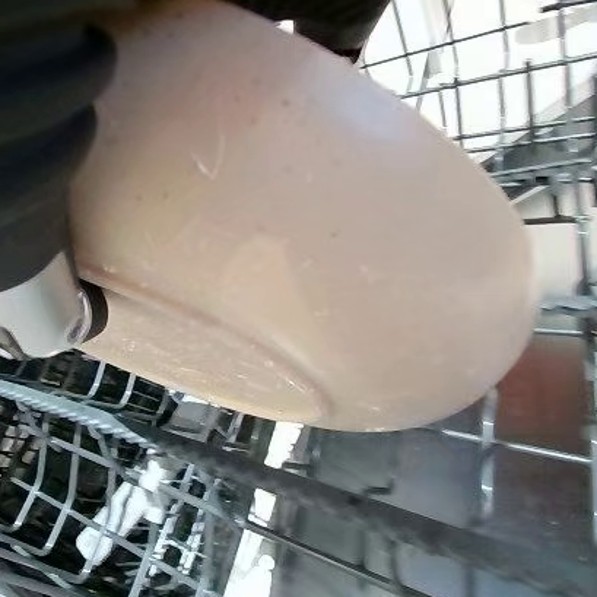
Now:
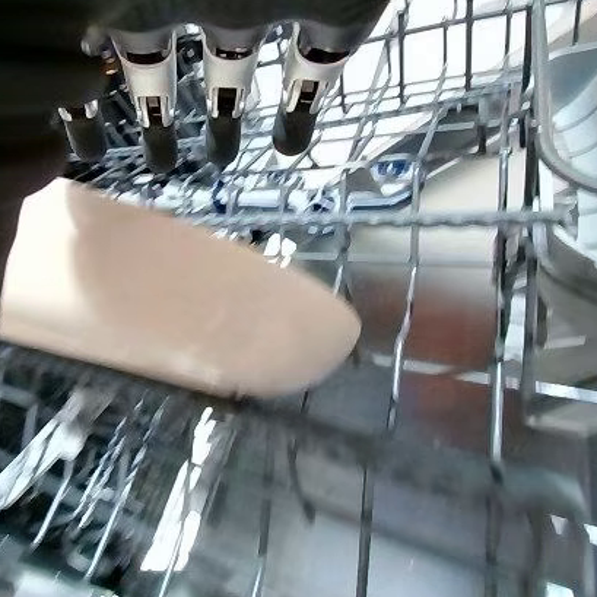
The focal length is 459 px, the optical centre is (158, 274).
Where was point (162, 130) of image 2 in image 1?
moved
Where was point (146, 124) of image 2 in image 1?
moved
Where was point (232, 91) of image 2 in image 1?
moved
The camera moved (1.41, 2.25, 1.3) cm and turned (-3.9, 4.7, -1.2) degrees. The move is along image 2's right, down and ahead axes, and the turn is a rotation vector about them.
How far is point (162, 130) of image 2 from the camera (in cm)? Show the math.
Match in image 1: it moved, so can't triangulate
Estimated depth ≈ 15.3 cm
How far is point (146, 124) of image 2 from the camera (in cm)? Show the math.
Match in image 1: it moved, so can't triangulate
Estimated depth ≈ 15.1 cm
